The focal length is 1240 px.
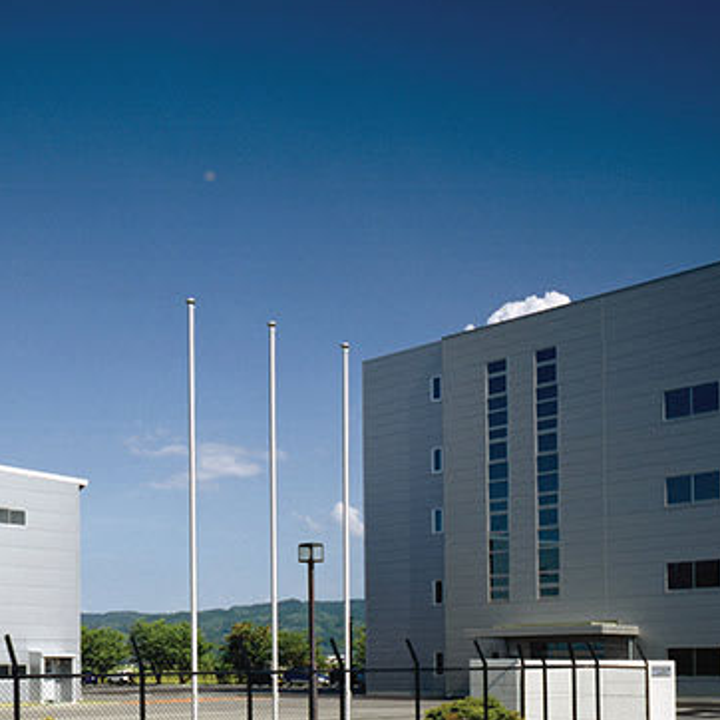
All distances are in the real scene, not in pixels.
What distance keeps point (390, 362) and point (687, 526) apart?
23254 millimetres

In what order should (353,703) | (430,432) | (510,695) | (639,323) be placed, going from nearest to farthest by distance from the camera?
(510,695), (353,703), (639,323), (430,432)

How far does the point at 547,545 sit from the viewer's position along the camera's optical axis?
6357 centimetres

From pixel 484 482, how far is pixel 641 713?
31.5 metres

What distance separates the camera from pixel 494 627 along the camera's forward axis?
6422 cm

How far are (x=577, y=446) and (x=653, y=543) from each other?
6495 mm

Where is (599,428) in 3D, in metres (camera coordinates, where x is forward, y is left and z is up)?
(62.12, -11.94, -3.46)

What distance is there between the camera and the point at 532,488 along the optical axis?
64.6m

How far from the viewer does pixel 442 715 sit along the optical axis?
2605 cm

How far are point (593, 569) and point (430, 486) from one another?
14028 mm

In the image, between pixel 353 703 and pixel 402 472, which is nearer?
pixel 353 703

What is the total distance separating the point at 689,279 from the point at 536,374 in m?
9.72

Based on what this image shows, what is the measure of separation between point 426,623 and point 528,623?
10.4m

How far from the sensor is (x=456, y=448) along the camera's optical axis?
68.7 meters

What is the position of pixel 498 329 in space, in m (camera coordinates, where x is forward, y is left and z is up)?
(67.74, -7.50, 1.64)

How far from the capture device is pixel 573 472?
6294 centimetres

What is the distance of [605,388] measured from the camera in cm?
6214

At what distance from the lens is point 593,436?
62314mm

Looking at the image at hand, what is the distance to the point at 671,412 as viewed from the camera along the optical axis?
59789mm

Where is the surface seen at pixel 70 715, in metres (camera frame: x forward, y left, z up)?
(43.75, 10.40, -12.78)

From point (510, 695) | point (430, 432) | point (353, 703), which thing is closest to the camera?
point (510, 695)

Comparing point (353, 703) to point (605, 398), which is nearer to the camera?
point (353, 703)

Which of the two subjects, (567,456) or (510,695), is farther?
(567,456)
